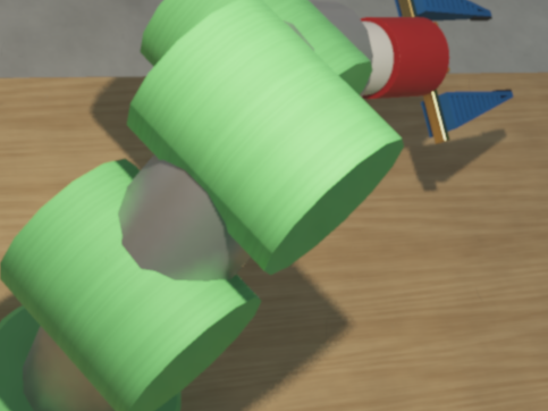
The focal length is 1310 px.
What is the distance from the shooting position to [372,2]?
222.5cm

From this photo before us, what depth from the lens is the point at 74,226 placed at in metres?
0.71

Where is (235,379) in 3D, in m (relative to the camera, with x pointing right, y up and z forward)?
(-0.027, -0.123, 0.926)

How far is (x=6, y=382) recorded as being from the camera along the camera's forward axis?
824mm

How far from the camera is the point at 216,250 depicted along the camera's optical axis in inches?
27.61

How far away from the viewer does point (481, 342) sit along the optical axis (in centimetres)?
102.4

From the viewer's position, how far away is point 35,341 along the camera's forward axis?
801 millimetres

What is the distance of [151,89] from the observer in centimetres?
68.1

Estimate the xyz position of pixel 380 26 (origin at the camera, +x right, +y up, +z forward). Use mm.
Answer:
(75, 125, 914)

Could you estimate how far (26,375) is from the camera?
2.687 ft

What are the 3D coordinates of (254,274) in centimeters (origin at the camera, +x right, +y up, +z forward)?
(-1.5, -5.2, 98.4)

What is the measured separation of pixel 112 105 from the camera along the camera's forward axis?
1.03 meters
